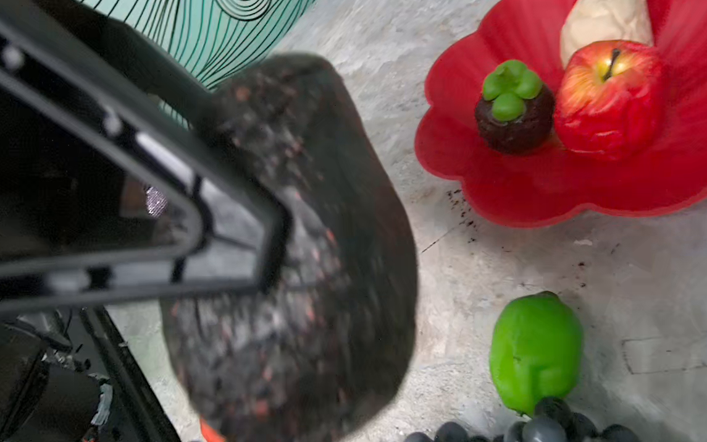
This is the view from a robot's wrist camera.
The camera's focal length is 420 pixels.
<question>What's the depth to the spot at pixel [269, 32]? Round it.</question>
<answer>75 cm from the camera.</answer>
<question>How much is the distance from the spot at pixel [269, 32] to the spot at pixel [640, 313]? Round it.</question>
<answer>I'd say 71 cm.</answer>
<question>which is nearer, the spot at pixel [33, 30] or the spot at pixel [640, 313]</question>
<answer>The nearer one is the spot at pixel [33, 30].</answer>
